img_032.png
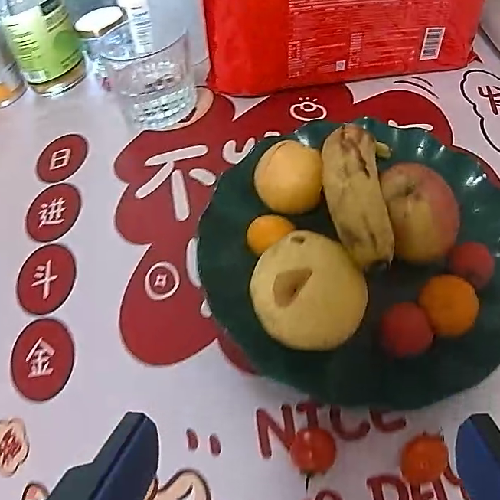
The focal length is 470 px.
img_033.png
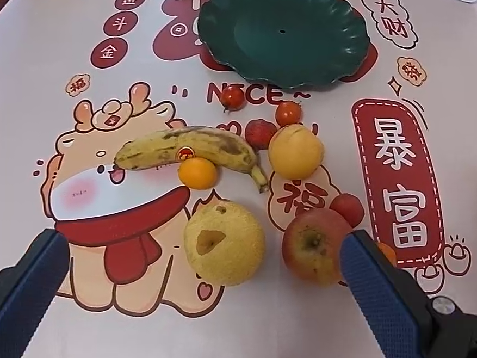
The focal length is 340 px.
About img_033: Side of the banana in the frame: left.
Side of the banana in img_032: right.
